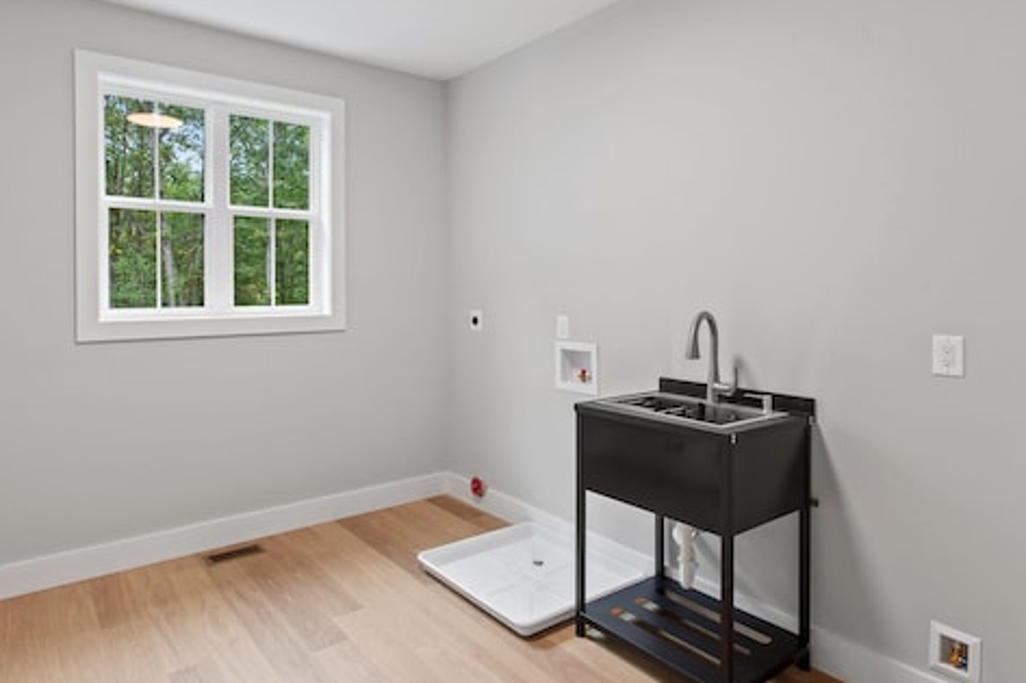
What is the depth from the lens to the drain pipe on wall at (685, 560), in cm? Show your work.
Edges: (682, 523), (685, 588)
True size across the view ≈ 24.4 cm
Size in the image = √((685 − 682)² + (588 − 523)²) = 65 px
Focal length ≈ 660 px
Distance = focal length × true size ÷ size in the image = 660 × 24.4 ÷ 65 = 247.8 cm
